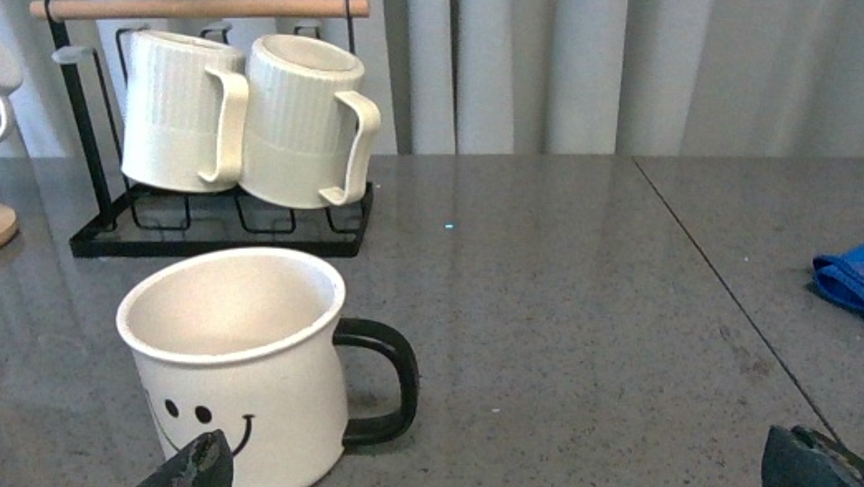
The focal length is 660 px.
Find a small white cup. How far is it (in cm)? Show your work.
Location: (186, 90)
Edges: (180, 191), (190, 37)
Apparent span = sqrt((190 - 180)^2 + (191 - 37)^2) = 154 px
True span ≈ 10.3 cm
Depth = focal length * true span / apparent span = 660 * 10.3 / 154 = 44.1 cm
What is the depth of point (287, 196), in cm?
46.2
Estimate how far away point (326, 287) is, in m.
0.30
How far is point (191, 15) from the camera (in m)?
0.48
